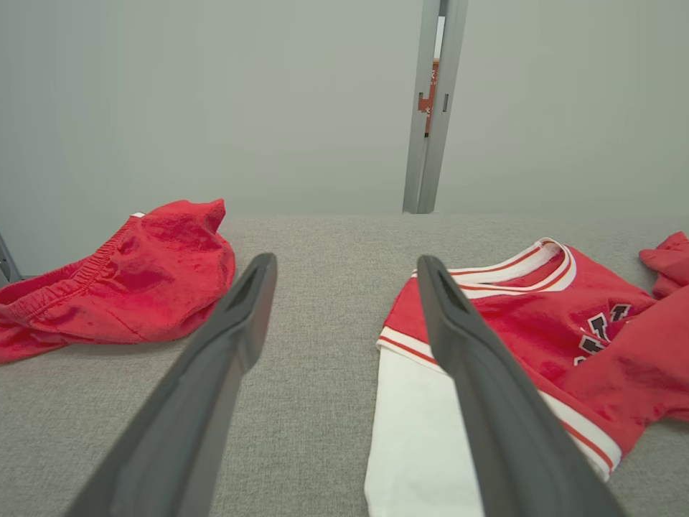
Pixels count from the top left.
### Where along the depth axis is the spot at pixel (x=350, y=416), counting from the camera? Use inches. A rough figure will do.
about 9in

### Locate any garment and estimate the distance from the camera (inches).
(x=545, y=317), 10in

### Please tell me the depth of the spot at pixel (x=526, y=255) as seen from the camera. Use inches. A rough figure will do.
about 14in

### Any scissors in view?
no

